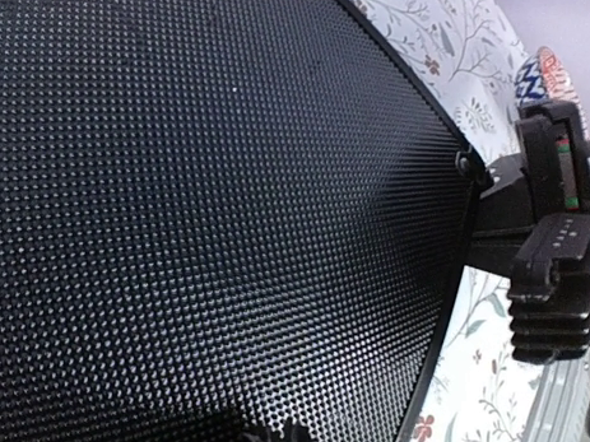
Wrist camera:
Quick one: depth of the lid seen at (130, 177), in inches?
Approximately 3.4 inches.
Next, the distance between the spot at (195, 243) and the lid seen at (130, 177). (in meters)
About 0.020 meters, straight-line.
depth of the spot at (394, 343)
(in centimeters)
12.6 centimeters, roughly.
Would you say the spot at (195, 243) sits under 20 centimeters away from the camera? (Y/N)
Y
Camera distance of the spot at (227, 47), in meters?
The spot at (227, 47) sits about 0.110 meters away.
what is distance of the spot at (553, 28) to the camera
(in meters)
0.468 meters or so.
